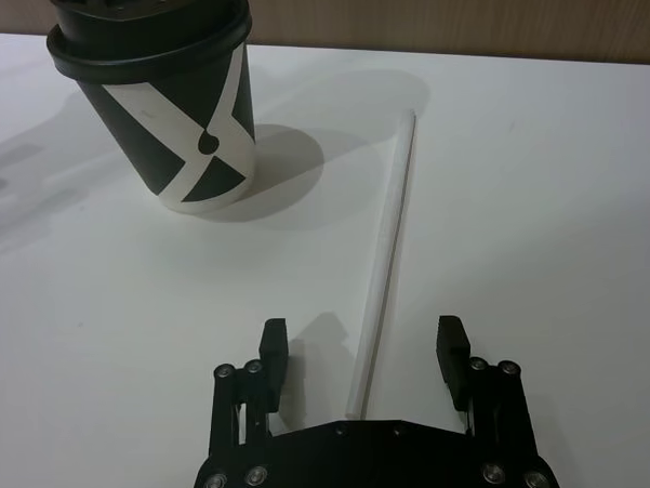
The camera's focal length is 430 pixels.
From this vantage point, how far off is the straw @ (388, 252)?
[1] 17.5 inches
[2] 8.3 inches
[2]
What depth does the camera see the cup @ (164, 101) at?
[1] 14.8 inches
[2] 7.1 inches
[2]
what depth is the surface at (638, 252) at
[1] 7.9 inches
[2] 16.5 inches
[1]
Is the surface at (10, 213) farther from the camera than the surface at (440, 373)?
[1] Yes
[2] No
[1]
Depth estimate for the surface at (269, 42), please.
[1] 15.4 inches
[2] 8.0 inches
[1]
